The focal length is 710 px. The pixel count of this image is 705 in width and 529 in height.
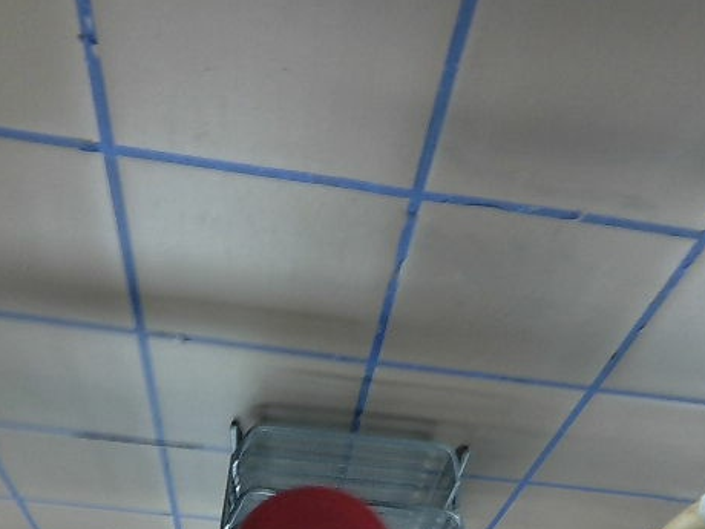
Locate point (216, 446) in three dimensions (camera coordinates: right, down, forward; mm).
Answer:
(-173, 233, 899)

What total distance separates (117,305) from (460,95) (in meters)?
0.393

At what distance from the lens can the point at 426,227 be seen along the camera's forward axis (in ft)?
1.922

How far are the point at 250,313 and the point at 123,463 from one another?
402mm

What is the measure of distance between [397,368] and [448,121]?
1.039 feet

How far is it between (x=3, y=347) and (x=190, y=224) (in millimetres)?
307

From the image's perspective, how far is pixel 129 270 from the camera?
650mm

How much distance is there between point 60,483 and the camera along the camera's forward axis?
39.64 inches

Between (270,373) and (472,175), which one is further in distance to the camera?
(270,373)

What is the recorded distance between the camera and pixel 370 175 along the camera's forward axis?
1.796 ft

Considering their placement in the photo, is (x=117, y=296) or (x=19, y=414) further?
(x=19, y=414)

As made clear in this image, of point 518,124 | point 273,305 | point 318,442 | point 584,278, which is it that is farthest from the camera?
point 318,442

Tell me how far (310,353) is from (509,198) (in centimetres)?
28.0

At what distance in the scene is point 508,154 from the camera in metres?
0.524

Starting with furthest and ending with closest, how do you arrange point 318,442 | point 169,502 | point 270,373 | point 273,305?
point 169,502 > point 318,442 > point 270,373 > point 273,305

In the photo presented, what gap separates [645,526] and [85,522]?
86.0 cm

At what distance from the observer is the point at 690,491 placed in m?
0.916

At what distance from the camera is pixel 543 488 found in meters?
0.931

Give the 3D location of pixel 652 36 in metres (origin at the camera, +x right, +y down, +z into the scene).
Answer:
(0.188, -0.143, 0.448)

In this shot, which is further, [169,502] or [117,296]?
[169,502]

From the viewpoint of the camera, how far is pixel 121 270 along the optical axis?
0.651m

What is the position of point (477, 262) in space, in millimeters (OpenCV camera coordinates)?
(108, -1, 612)

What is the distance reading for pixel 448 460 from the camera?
0.862m
